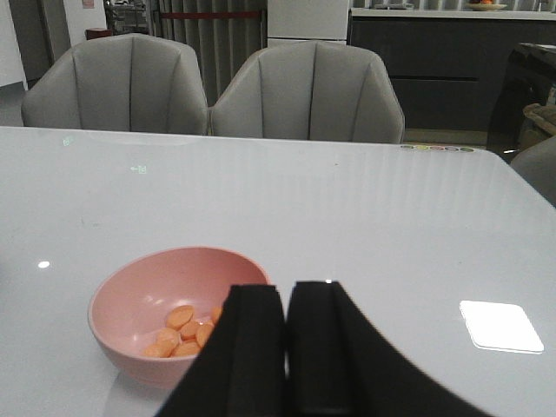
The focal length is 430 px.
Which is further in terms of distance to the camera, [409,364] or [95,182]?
[95,182]

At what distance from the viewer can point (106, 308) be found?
332 millimetres

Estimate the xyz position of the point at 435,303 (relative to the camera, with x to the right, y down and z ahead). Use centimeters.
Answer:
(15.3, 10.0, 41.0)

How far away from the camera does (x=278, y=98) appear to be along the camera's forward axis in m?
1.137

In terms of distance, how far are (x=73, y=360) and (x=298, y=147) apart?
578 millimetres

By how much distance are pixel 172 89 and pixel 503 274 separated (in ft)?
3.041

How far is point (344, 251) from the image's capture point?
1.614ft

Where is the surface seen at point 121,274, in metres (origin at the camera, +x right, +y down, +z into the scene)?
(-0.128, 0.063, 0.356)

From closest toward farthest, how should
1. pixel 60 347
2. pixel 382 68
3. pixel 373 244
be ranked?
pixel 60 347, pixel 373 244, pixel 382 68

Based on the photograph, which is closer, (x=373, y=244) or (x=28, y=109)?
(x=373, y=244)

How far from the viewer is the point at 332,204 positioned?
60.3cm

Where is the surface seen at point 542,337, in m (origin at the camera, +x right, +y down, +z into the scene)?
(0.231, 0.120, 0.373)

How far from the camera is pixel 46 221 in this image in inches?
21.53

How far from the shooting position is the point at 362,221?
1.841ft

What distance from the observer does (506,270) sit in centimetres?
46.3

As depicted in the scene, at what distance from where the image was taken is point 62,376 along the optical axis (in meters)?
0.327

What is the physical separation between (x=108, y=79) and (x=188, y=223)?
2.634 feet

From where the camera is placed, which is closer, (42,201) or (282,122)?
(42,201)

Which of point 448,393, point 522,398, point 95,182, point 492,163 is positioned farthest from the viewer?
point 492,163

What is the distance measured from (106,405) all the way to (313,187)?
429 mm

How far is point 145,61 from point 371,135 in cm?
63.7

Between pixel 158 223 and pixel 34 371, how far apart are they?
0.240 metres

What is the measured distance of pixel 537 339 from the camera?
370 millimetres
